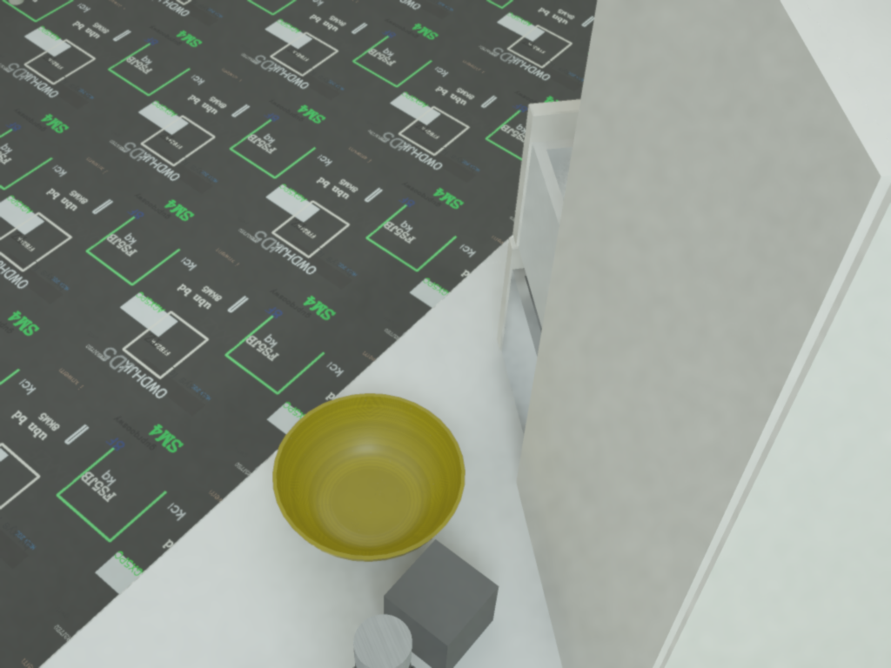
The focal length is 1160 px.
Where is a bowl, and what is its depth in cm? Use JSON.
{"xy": [368, 477], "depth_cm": 91.4}
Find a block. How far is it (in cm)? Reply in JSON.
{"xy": [442, 605], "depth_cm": 79.3}
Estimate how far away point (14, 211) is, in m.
1.901
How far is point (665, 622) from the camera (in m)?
0.571
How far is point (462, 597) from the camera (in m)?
0.797
